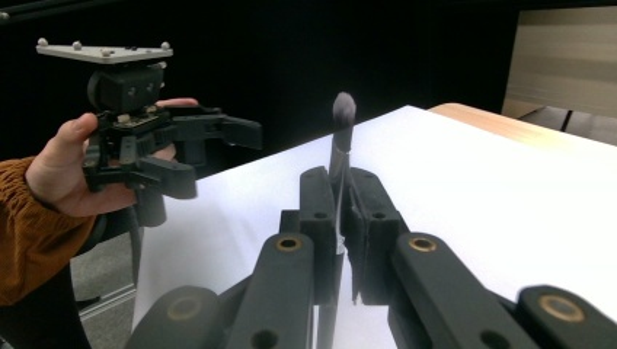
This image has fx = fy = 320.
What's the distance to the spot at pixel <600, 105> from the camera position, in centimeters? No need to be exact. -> 123 centimeters.
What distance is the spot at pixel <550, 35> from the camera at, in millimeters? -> 1293 millimeters.
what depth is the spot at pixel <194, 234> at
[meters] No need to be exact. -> 0.39 meters.
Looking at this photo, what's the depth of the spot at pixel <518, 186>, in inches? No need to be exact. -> 14 inches.
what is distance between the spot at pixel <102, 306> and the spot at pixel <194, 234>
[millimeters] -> 1249 millimeters.
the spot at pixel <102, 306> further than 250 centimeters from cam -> Nope.
